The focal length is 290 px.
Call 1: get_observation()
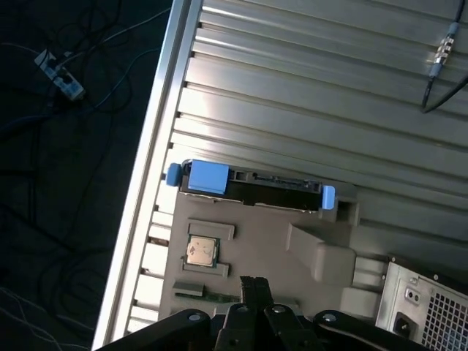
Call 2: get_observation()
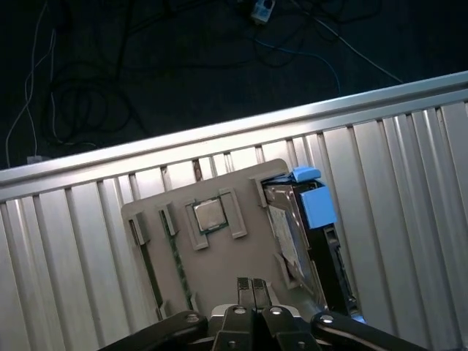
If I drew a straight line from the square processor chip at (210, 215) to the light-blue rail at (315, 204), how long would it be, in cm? About 16.5 centimeters apart.
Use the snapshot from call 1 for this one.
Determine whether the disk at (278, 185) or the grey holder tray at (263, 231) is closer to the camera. The disk, by the look of it.
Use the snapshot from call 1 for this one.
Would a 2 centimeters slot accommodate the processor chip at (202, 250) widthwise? no
